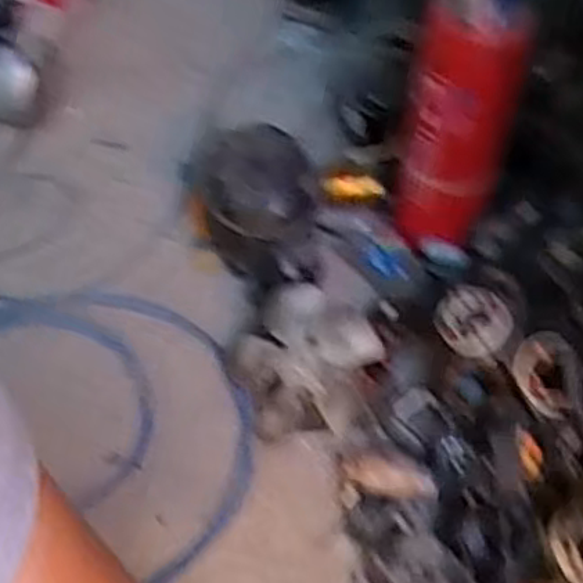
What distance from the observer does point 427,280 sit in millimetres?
1105

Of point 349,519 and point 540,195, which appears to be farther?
point 540,195

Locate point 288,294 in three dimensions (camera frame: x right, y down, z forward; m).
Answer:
(-0.003, 0.003, 0.992)

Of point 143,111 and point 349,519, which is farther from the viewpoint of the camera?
point 143,111

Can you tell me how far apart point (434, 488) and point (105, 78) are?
89.2 centimetres

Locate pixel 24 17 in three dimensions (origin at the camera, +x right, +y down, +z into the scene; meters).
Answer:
(-0.421, -0.432, 1.287)

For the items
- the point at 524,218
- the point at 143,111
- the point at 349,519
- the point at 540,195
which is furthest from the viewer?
the point at 143,111

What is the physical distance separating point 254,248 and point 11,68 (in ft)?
1.576

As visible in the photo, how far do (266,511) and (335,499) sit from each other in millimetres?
80

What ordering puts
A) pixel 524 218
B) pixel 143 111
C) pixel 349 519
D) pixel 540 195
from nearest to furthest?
pixel 349 519 < pixel 524 218 < pixel 540 195 < pixel 143 111

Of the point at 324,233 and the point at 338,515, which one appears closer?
the point at 338,515

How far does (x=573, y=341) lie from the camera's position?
3.113 feet

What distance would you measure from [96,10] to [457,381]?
3.018 ft

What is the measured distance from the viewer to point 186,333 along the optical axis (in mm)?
1078

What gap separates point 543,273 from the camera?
1024 mm

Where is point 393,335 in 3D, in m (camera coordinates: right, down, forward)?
(0.132, 0.057, 1.073)

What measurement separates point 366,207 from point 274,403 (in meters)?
0.392

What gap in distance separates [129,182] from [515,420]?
0.682m

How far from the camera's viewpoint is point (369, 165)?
47.69 inches

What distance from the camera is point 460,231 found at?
1134 mm

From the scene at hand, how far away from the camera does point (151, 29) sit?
1465 mm

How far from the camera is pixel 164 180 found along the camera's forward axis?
127.1 cm

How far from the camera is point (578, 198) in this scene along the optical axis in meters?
1.225
